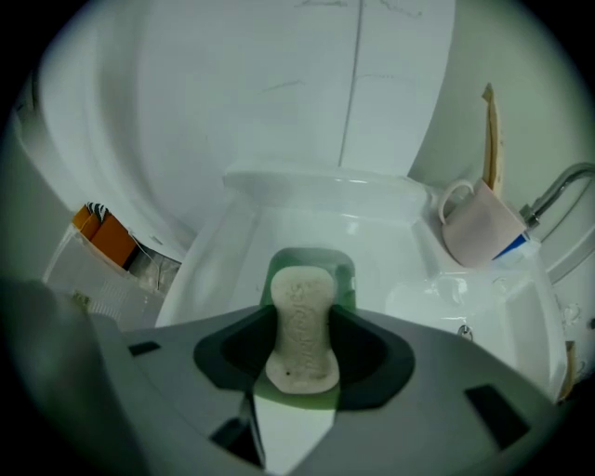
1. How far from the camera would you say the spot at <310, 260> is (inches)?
I'd estimate 5 inches.
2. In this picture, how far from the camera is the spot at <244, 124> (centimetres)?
About 16 centimetres.
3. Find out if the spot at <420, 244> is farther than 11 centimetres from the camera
yes
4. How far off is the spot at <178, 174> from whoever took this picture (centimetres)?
It's about 25 centimetres away.
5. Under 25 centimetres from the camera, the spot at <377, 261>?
yes
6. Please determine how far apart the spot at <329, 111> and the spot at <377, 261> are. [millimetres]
Roughly 181 millimetres in a straight line.
